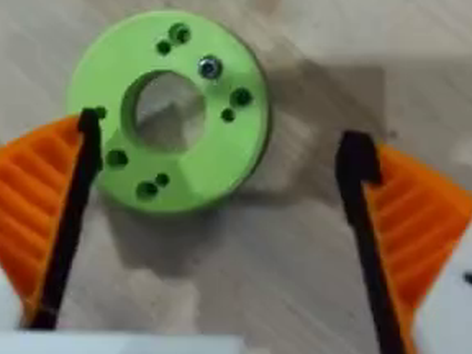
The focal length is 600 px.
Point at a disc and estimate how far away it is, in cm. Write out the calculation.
Pixel: (161, 181)
Edges: (136, 17), (208, 203)
Size in pixels = √((208 − 136)² + (203 − 17)²) = 199 px
Real size ≈ 8.5 cm
Depth = focal length × real size ÷ size in pixels = 600 × 8.5 ÷ 199 = 25.6 cm
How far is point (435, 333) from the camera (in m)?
0.134
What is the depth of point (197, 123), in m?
0.270
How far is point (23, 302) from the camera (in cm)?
14.2
